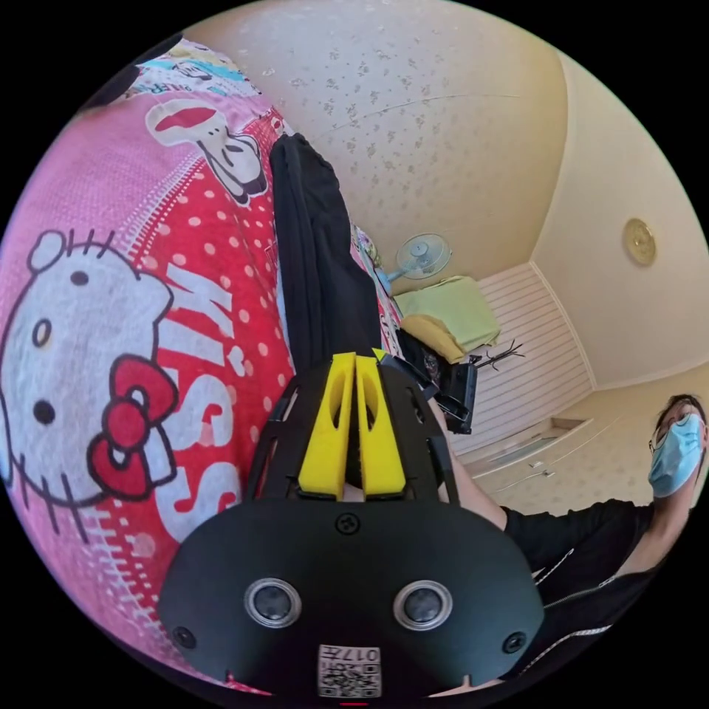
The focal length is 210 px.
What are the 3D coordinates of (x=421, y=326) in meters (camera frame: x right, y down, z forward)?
(0.317, -0.183, 1.018)

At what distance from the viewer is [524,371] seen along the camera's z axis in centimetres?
211.9

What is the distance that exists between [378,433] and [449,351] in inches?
38.99

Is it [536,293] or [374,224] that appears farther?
[536,293]

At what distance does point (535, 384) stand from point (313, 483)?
9.794 ft

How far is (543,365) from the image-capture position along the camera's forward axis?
201.6cm

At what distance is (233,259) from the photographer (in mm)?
109

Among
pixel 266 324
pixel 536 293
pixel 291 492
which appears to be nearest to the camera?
pixel 291 492

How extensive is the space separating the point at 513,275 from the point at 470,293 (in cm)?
84.8

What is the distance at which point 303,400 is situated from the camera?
90mm

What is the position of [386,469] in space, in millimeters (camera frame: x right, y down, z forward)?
(10, 37, 67)

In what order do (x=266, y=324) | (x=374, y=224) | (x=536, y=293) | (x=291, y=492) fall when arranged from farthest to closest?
(x=536, y=293), (x=374, y=224), (x=266, y=324), (x=291, y=492)

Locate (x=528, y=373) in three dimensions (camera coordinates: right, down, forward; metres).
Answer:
(2.125, 0.136, 2.098)

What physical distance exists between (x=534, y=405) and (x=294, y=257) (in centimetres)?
297.9

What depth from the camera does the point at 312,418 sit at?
8.3 cm

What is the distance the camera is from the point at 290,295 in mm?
172

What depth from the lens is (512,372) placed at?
218.9cm

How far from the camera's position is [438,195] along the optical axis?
1.218m

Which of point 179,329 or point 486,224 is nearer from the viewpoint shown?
point 179,329

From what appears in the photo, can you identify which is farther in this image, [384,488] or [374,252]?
[374,252]

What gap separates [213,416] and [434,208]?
1894mm

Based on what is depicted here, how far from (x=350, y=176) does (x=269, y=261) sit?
137.2 centimetres

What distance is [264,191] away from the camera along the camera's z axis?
186mm
